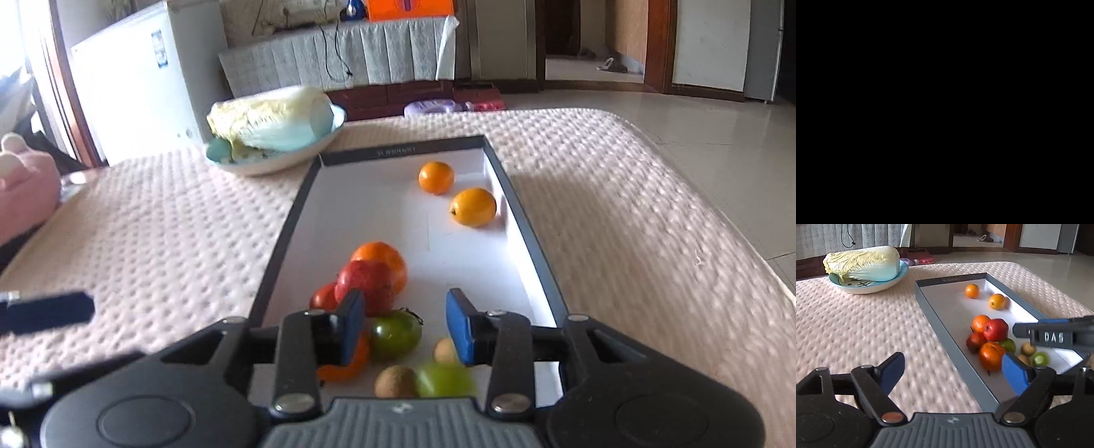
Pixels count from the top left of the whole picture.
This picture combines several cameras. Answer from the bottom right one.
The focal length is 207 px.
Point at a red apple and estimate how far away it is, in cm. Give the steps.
Position in the image: (996, 329)
Opposite edges: (995, 319), (995, 341)
Size in pixels = 341 - 319 = 22 px
Real size ≈ 3.1 cm
Depth = focal length × real size / size in pixels = 207 × 3.1 / 22 = 29.2 cm
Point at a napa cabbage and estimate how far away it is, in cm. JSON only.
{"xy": [863, 267], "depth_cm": 43.1}
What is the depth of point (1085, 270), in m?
2.54
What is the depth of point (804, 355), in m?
0.25
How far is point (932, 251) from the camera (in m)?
2.25
